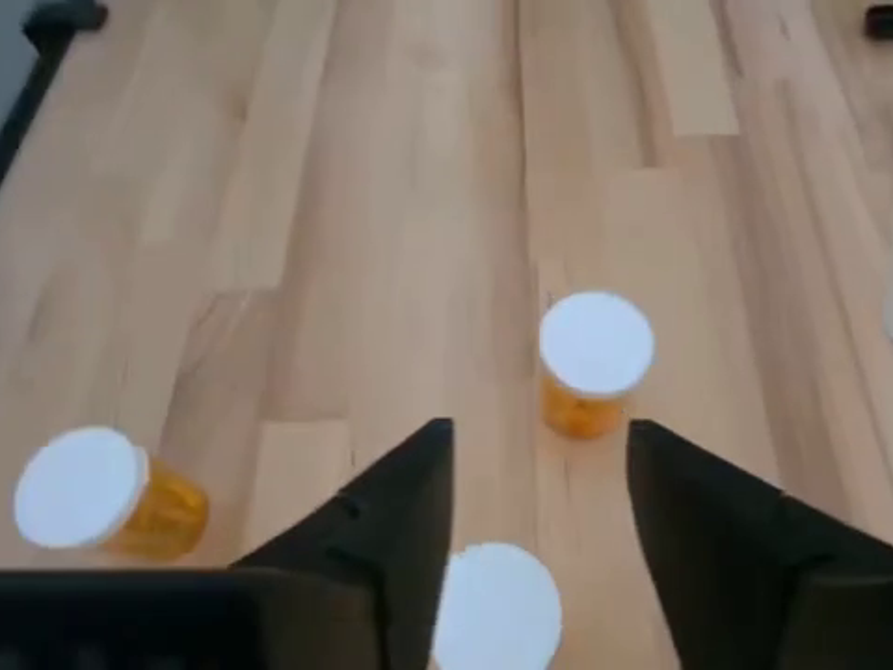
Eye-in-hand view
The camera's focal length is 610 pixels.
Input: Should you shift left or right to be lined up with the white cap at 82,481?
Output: left
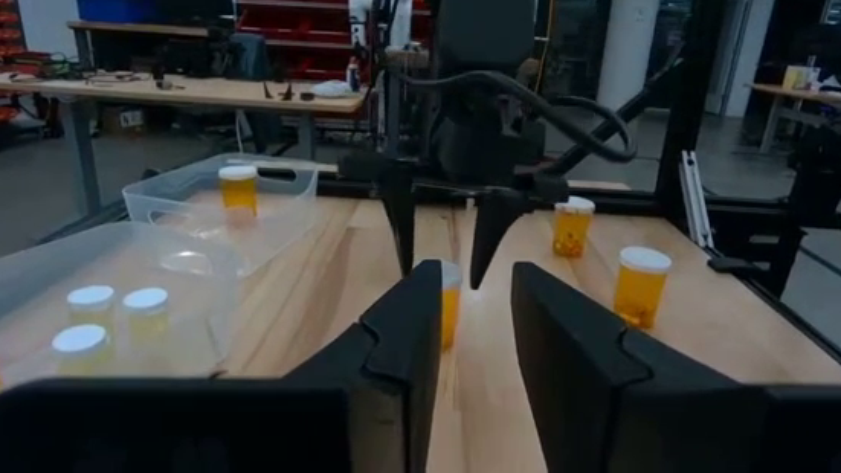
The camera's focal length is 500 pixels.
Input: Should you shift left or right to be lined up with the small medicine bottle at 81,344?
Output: left
